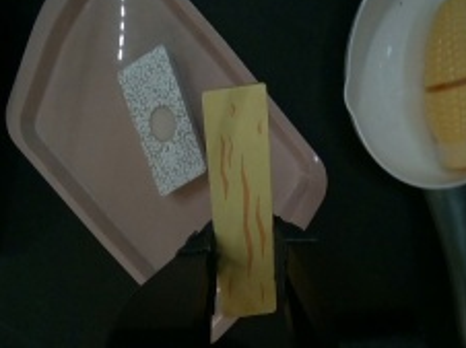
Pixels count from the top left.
Judging by the image, how wide do you think the egg block at 242,194 is?
Options: 1 cm | 2 cm

2 cm

Pick the nearer of the egg block at 242,194 and the rice at 165,118.
Options: the rice | the egg block

the egg block

